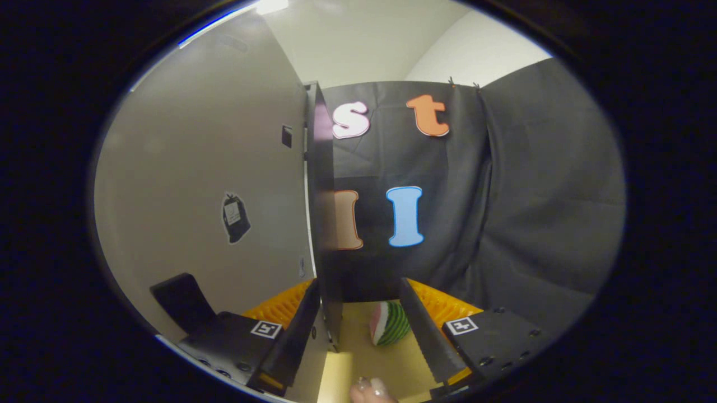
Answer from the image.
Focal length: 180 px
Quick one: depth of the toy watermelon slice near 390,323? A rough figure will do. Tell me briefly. The toy watermelon slice near 390,323 appears at a camera distance of 51 cm.
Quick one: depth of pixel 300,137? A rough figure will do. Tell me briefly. Pixel 300,137 appears at a camera distance of 32 cm.
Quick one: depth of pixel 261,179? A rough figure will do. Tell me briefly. Pixel 261,179 appears at a camera distance of 20 cm.
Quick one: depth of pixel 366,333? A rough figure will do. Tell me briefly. Pixel 366,333 appears at a camera distance of 56 cm.
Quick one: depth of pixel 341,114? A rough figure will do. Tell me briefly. Pixel 341,114 appears at a camera distance of 77 cm.
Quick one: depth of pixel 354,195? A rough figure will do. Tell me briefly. Pixel 354,195 appears at a camera distance of 79 cm.
